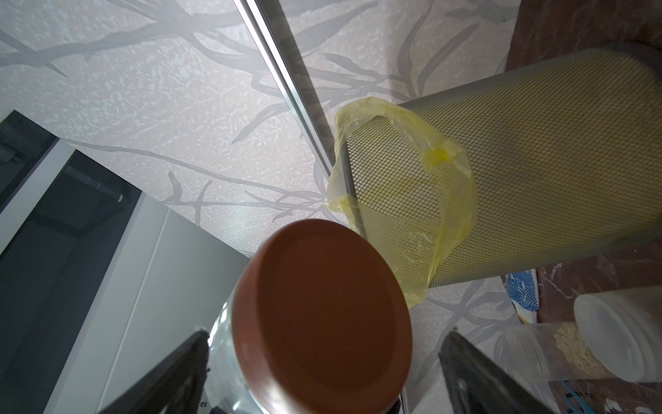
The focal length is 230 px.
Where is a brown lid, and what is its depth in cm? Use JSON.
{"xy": [322, 326], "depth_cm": 9.0}
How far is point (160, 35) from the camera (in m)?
0.40
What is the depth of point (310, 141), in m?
0.54
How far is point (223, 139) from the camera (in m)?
0.57
